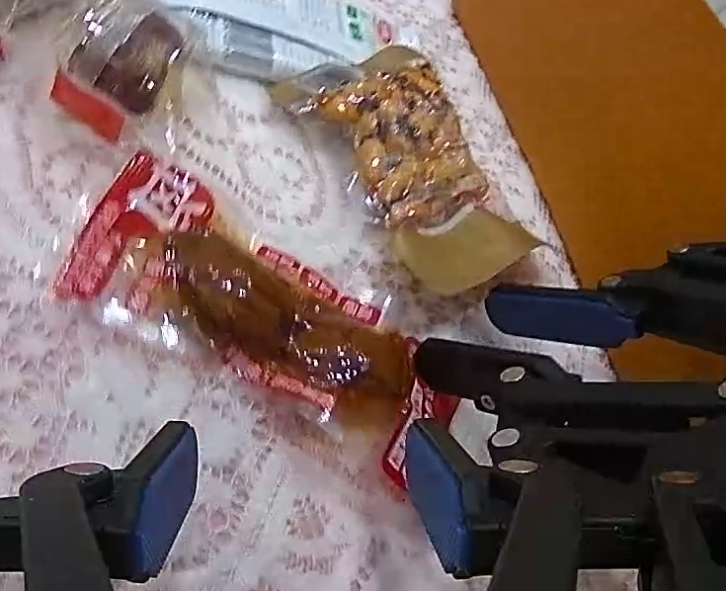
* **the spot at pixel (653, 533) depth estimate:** 8.8cm
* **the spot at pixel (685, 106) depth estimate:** 26.7cm
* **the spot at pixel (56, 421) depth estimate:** 17.2cm
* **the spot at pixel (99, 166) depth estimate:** 21.3cm
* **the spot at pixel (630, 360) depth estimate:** 29.1cm
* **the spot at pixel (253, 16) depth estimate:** 26.8cm
